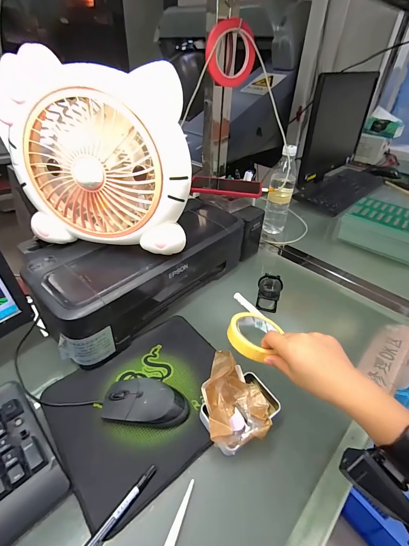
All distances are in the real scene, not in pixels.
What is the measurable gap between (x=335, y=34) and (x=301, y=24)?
0.18 meters

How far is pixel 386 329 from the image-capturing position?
525mm

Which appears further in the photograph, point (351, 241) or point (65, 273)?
point (351, 241)

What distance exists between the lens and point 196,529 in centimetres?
29.1

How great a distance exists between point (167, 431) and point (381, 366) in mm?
362

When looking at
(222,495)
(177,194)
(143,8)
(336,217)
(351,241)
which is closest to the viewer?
(222,495)

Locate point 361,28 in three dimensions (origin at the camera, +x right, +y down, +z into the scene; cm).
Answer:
(68.6, -106.9, 121.9)

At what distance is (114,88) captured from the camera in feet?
1.12

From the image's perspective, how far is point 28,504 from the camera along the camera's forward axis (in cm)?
29.0

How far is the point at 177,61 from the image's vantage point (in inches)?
75.62

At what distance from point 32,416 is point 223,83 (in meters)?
0.72

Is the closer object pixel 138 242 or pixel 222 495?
pixel 222 495

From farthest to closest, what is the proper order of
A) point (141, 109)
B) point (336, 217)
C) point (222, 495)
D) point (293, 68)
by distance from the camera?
point (293, 68) > point (336, 217) > point (141, 109) > point (222, 495)

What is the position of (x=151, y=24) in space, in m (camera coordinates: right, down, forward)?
(-0.411, -1.921, 2.155)

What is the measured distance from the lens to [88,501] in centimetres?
30.8

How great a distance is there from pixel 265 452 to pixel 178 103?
1.503 ft

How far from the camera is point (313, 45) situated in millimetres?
1306

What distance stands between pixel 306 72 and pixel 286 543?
1.72 m

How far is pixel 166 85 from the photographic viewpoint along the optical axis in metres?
0.35

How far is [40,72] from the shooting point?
345 millimetres

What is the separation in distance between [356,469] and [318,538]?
88mm

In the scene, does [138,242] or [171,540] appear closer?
[171,540]

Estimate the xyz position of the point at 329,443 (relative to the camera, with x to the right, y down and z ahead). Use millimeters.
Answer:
(162, 220, 360)
